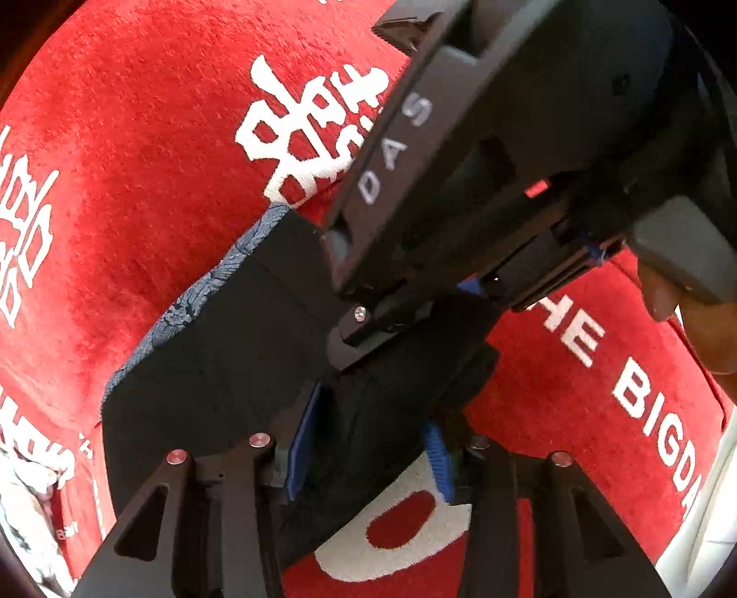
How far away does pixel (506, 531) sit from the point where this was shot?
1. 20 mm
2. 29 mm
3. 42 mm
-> 3. 42 mm
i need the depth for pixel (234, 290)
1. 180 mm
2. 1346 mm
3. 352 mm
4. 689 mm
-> 1. 180 mm
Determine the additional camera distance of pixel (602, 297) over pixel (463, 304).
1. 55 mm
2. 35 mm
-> 1. 55 mm
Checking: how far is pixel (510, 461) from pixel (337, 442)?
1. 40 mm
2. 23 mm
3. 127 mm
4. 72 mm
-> 4. 72 mm
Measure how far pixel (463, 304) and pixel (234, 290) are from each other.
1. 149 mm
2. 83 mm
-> 1. 149 mm
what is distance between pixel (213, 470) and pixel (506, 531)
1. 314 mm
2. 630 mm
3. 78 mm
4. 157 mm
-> 3. 78 mm
